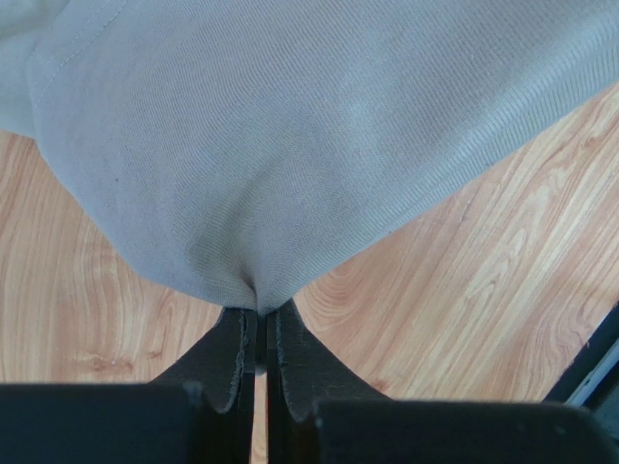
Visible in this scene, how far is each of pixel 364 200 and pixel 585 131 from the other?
17.1cm

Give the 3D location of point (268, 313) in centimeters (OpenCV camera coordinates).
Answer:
(-1.0, 2.0, 11.6)

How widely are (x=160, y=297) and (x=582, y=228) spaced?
236 millimetres

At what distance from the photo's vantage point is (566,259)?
0.929 feet

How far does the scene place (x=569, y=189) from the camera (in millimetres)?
262

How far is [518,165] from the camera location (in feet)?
0.827

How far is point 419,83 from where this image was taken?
12.8cm

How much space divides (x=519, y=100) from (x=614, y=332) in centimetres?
25.7

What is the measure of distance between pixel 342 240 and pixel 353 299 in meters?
0.151

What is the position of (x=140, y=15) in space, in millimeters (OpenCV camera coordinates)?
(-65, -83, 178)

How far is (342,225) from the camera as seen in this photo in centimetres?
13.4

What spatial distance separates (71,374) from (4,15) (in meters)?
0.205

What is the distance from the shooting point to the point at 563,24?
0.125 meters

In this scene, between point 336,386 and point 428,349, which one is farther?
point 428,349

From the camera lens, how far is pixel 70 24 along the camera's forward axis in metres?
0.184

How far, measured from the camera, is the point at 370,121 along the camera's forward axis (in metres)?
0.129

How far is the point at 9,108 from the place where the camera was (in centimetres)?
20.1

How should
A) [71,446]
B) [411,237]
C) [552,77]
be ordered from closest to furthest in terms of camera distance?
[71,446], [552,77], [411,237]

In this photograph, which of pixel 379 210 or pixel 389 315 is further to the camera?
pixel 389 315

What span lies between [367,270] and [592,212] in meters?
0.123

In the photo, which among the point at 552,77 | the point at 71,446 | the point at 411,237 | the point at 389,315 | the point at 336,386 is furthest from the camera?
the point at 389,315

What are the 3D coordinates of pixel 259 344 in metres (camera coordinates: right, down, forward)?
(-0.011, 0.024, 0.101)

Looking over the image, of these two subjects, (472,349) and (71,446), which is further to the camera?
(472,349)
